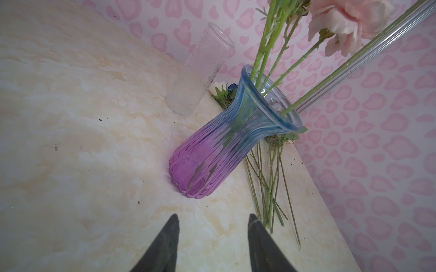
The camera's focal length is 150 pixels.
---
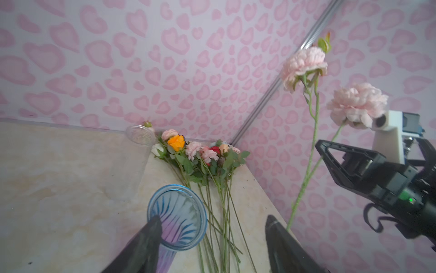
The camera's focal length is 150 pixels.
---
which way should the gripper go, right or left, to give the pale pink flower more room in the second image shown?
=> left
